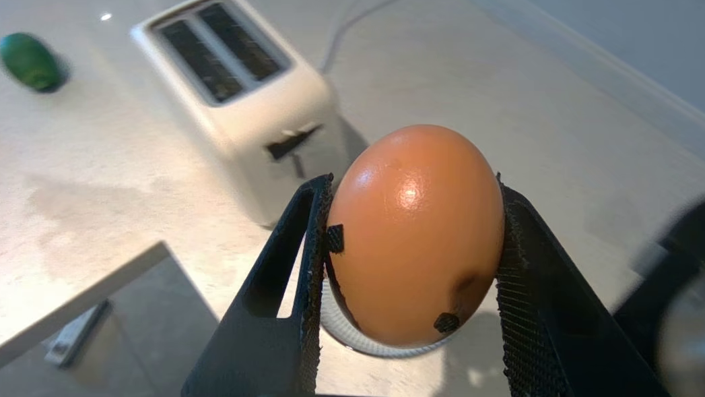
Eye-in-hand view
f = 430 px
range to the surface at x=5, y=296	18.9 in
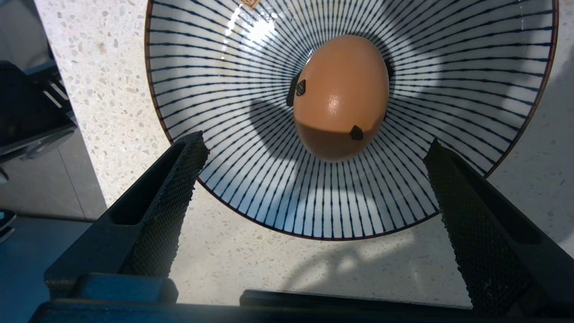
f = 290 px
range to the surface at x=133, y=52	6.6 in
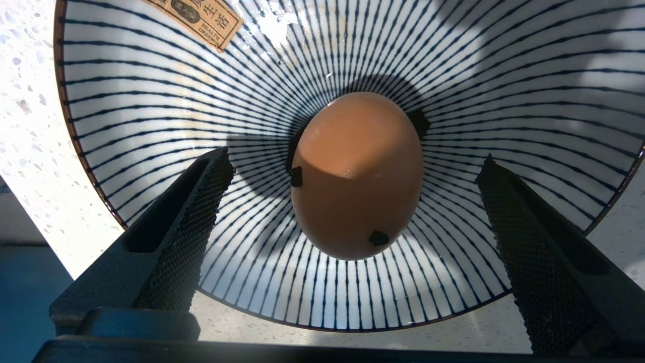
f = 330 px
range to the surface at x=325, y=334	8.6 in
